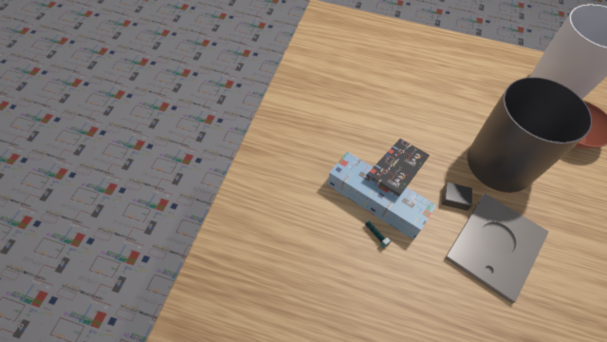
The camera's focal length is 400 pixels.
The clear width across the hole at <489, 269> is 10 millimetres.
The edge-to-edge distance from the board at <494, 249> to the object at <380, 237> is 63 millimetres.
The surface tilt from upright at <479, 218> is 90°.
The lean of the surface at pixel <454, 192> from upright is 90°.
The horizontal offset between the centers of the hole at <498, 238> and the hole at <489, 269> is 43 millimetres.
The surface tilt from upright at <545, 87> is 0°.
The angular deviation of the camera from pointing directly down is 32°.
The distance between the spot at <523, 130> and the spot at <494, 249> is 141 millimetres.
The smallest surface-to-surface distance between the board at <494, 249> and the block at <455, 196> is 5 millimetres.
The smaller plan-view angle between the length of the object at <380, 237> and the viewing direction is 41°.
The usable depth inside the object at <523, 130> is 109 millimetres.
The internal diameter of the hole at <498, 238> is 42 millimetres.
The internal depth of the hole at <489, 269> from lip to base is 4 millimetres.
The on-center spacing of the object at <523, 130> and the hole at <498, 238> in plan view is 115 millimetres.
